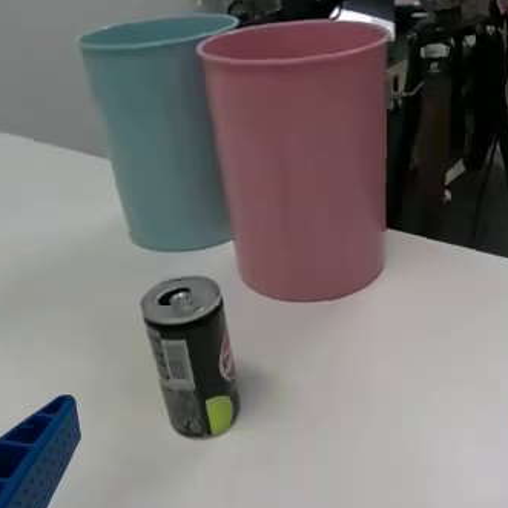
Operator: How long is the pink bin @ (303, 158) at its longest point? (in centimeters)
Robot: Approx. 26.7 centimeters.
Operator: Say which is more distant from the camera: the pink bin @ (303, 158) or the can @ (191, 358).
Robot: The pink bin.
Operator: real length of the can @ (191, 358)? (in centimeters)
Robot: Approx. 11.2 centimeters.
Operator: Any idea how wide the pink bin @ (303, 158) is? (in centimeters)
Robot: Approx. 14.5 centimeters.
